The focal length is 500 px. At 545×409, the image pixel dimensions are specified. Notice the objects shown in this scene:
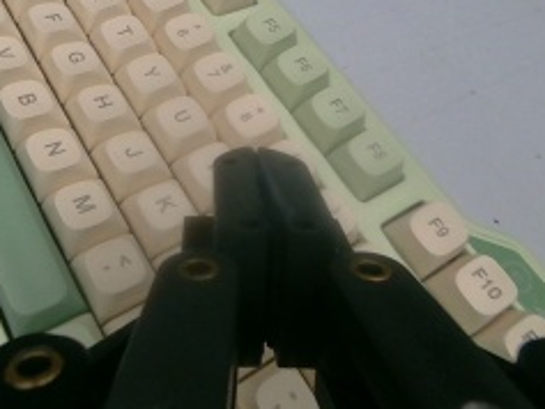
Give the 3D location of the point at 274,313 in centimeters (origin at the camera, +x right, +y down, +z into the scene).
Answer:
(0.0, 1.8, 8.3)

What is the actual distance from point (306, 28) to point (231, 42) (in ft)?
0.251

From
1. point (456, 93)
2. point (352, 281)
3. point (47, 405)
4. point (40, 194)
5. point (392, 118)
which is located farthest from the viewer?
point (456, 93)

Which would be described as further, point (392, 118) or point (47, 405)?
point (392, 118)

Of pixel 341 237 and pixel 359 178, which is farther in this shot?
pixel 359 178

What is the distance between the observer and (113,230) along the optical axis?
12.5 cm

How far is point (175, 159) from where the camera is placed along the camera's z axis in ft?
0.469

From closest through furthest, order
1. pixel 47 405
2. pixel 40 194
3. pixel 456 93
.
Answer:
pixel 47 405, pixel 40 194, pixel 456 93

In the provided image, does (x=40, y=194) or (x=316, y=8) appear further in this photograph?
(x=316, y=8)

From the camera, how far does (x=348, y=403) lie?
73 millimetres

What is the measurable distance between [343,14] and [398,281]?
20.7cm

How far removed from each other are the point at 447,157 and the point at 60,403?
0.198m

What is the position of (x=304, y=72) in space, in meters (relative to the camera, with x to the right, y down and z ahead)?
(0.010, -0.043, 0.163)

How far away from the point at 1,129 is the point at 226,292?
0.103 metres

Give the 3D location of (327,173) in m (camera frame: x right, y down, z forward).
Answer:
(0.016, -0.010, 0.155)

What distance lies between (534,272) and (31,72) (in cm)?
16.3

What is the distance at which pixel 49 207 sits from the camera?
12.4 cm

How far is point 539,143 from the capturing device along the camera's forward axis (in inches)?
9.69

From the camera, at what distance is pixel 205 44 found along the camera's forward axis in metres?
0.159

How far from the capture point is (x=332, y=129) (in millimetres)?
156

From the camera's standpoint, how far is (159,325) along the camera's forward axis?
0.063 meters

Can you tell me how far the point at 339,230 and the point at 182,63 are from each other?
3.76 inches

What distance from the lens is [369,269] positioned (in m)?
0.078
